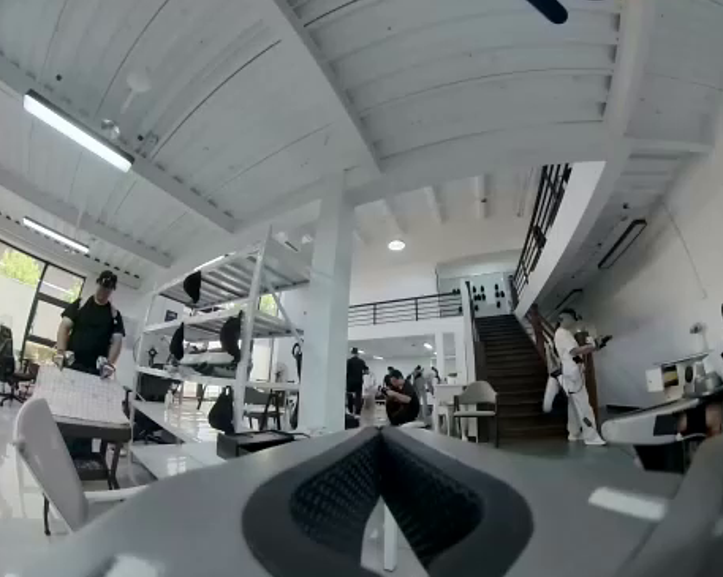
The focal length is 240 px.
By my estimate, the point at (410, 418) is 3.34m from the camera.
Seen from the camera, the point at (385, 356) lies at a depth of 7.67m.
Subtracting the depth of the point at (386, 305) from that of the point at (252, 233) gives -5.29m.
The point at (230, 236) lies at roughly 2.87m from the camera.
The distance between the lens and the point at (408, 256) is 7.98m.
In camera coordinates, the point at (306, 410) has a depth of 1.41m.
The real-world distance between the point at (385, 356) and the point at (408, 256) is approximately 3.47m.
